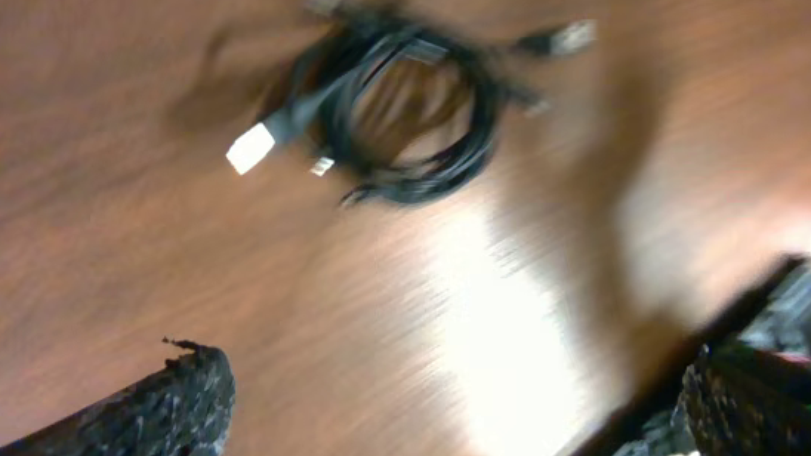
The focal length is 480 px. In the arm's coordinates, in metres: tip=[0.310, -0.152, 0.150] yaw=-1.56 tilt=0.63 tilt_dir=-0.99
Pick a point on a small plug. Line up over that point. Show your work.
Small plug: pixel (560, 40)
Spot straight below the gripper: (289, 238)
Gap right in the image ≈ 0.173 m
Gap up in the image ≈ 0.115 m
Image right, in the arm's axes = (cos(yaw), sin(yaw)) = (cos(-1.56), sin(-1.56)) = (0.011, -1.000)
Image up, in the arm's axes = (-sin(yaw), cos(yaw)) = (1.000, 0.011)
Move = gap right × image right + gap up × image up = 0.173 × (0.011, -1.000) + 0.115 × (1.000, 0.011) = (0.117, -0.172) m
Goal = tip + move = (0.310, -0.152) + (0.117, -0.172) = (0.427, -0.324) m
Distance to move = √(0.117² + (-0.172)²) = 0.208 m
Lined up before the move (within 0.02 m)? 0.208 ≥ 0.02, so no
